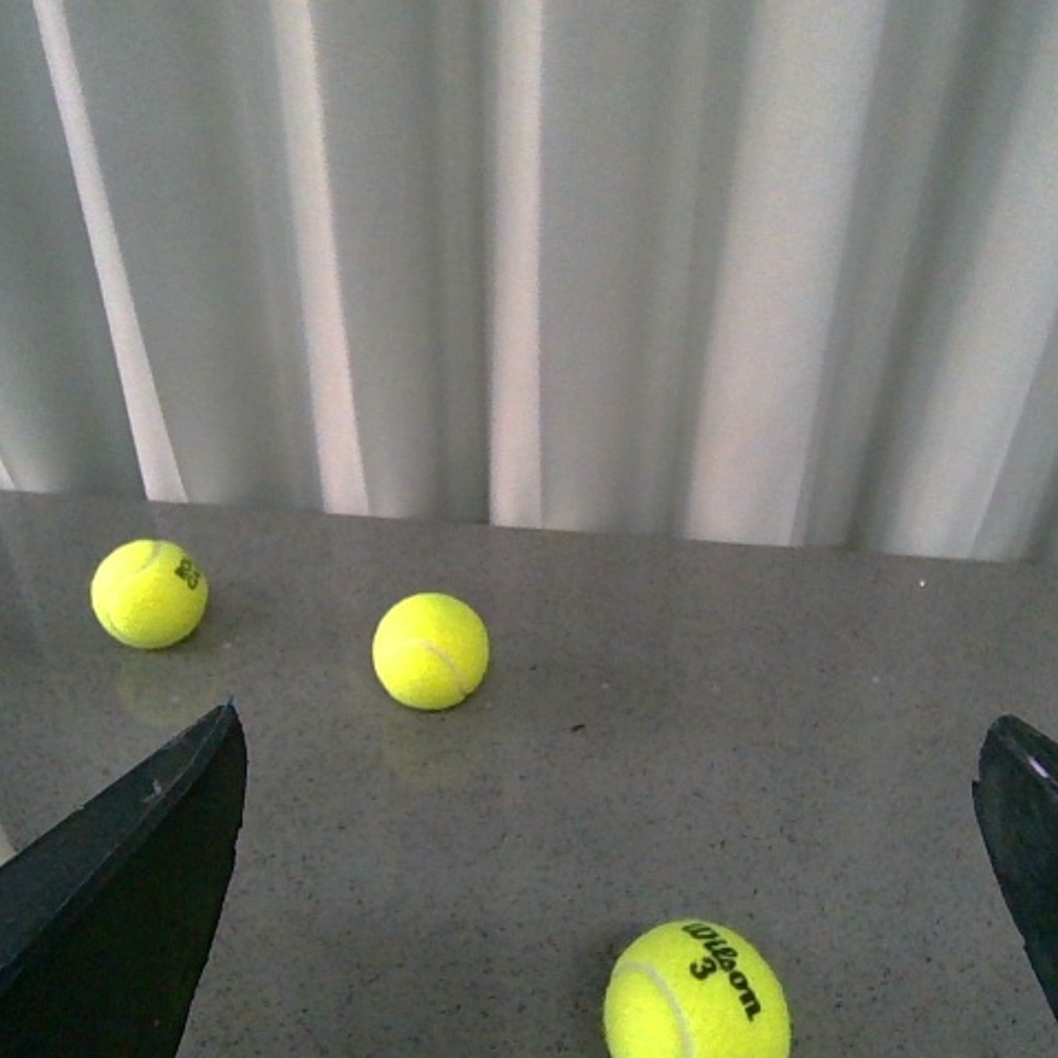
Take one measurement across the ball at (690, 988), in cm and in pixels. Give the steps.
Real span: about 6.2 cm
Opposite edges: (609, 988), (781, 988)
Span in the image = 781 - 609 = 172 px
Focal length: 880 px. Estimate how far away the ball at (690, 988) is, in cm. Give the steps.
Depth = focal length * real span / span in the image = 880 * 6.2 / 172 = 31.7 cm
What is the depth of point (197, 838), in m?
0.09
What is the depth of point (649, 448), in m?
0.70
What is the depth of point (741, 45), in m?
0.54
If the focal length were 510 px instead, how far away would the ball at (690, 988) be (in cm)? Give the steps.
Depth = focal length * real span / span in the image = 510 * 6.2 / 172 = 18.4 cm
